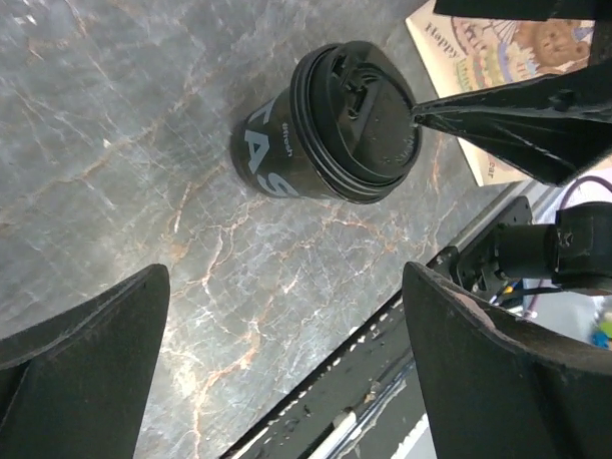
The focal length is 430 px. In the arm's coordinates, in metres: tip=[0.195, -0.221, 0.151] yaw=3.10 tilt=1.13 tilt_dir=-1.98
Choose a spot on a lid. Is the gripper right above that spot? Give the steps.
Lid: at (361, 95)
Going straight down, the gripper lands at: (141, 274)
Offset right in the image ≈ 0.075 m
Offset up in the image ≈ 0.094 m
Image right, in the arm's axes = (cos(yaw), sin(yaw)) = (cos(3.10), sin(3.10)) = (-0.999, 0.042)
Image up, in the arm's axes = (-sin(yaw), cos(yaw)) = (-0.042, -0.999)
Move = offset right * image right + offset up * image up = 0.075 * (-0.999, 0.042) + 0.094 * (-0.042, -0.999) = (-0.079, -0.091) m
Target = tip + move = (0.195, -0.221) + (-0.079, -0.091) = (0.116, -0.312) m
Distance to move = sqrt((-0.079)^2 + (-0.091)^2) = 0.121 m
Lined up (within 0.02 m)? 0.121 >= 0.02, so no
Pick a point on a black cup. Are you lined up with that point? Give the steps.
Black cup: at (328, 143)
Going straight down, the gripper lands at: (141, 274)
Offset right in the image ≈ 0.056 m
Offset up in the image ≈ 0.066 m
Image right, in the arm's axes = (cos(yaw), sin(yaw)) = (cos(3.10), sin(3.10)) = (-0.999, 0.042)
Image up, in the arm's axes = (-sin(yaw), cos(yaw)) = (-0.042, -0.999)
Move = offset right * image right + offset up * image up = 0.056 * (-0.999, 0.042) + 0.066 * (-0.042, -0.999) = (-0.059, -0.064) m
Target = tip + move = (0.195, -0.221) + (-0.059, -0.064) = (0.136, -0.285) m
Distance to move = sqrt((-0.059)^2 + (-0.064)^2) = 0.087 m
Lined up (within 0.02 m)? 0.087 >= 0.02, so no
